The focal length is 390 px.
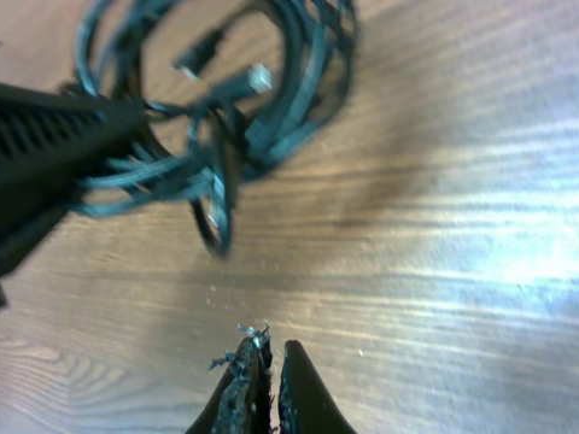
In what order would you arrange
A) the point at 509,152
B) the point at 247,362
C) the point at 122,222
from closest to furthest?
the point at 247,362 < the point at 509,152 < the point at 122,222

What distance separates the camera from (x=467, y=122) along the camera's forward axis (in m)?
0.21

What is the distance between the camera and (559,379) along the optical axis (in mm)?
174

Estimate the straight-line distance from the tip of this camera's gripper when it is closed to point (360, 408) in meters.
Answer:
0.15

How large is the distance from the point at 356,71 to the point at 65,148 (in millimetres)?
188

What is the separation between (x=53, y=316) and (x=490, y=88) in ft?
1.62

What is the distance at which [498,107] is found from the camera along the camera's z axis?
204mm

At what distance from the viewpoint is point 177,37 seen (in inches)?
15.30

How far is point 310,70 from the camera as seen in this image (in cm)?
14.6

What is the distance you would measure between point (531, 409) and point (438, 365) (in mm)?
42

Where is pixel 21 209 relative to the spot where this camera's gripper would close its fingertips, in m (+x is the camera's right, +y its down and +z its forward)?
(-0.085, -0.037, 0.030)

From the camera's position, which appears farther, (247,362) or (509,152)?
(509,152)

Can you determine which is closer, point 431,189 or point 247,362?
point 247,362

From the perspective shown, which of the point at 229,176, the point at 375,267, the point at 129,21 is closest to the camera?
the point at 229,176

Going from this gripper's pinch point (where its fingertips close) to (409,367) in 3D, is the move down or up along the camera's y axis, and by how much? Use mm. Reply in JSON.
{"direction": "down", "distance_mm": 46}

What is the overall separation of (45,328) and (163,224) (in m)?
0.24

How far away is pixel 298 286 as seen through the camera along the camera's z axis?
10.24 inches

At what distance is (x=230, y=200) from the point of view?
0.14 metres

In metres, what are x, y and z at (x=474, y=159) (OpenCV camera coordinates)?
(0.097, -0.030, 0.207)

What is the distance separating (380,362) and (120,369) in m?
0.26

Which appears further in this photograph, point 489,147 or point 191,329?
point 191,329

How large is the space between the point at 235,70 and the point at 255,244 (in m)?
0.15

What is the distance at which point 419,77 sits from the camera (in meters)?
0.23

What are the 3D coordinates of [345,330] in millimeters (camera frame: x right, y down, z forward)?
(34, 68, 236)

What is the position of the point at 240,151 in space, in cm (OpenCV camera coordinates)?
(-1.8, -2.4, 14.5)

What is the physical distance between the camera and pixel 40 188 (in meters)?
0.13

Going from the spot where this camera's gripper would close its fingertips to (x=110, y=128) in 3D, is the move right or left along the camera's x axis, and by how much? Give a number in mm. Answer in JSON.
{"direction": "left", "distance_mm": 68}
